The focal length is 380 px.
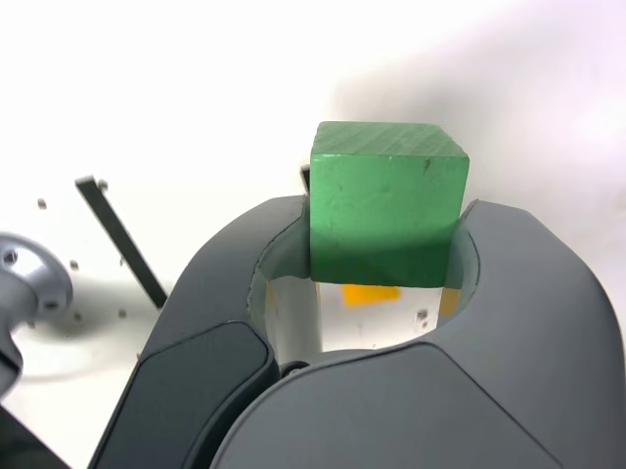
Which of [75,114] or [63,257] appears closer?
[75,114]

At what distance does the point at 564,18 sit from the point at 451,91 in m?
0.080

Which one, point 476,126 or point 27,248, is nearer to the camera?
point 476,126

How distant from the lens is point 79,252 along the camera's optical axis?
0.363 meters

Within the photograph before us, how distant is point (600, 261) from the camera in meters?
0.347

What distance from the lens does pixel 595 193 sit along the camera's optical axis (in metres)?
0.313

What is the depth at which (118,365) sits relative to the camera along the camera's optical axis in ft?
1.464

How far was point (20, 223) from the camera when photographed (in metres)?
0.349

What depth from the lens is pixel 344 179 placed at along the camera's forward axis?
3.81 inches

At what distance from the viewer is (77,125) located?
299mm

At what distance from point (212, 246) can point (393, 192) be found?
0.158 feet

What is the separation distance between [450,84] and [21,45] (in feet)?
1.012

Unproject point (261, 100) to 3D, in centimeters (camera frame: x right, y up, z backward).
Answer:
(-3.6, 10.1, -28.4)

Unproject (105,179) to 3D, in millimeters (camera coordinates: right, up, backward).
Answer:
(-174, 47, -322)

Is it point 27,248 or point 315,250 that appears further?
point 27,248

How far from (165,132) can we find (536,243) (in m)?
0.283

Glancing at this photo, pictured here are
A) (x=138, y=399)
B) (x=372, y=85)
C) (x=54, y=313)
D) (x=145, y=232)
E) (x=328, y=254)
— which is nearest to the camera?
(x=138, y=399)

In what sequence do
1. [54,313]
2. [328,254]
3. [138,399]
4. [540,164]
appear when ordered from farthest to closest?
[54,313], [540,164], [328,254], [138,399]

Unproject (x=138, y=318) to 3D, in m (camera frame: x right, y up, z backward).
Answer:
(-0.183, -0.088, -0.405)

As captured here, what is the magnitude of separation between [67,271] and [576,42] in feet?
1.537

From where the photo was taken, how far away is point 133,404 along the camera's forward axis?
0.063 metres

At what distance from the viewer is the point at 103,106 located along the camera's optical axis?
0.954ft

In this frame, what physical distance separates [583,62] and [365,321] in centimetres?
28.2
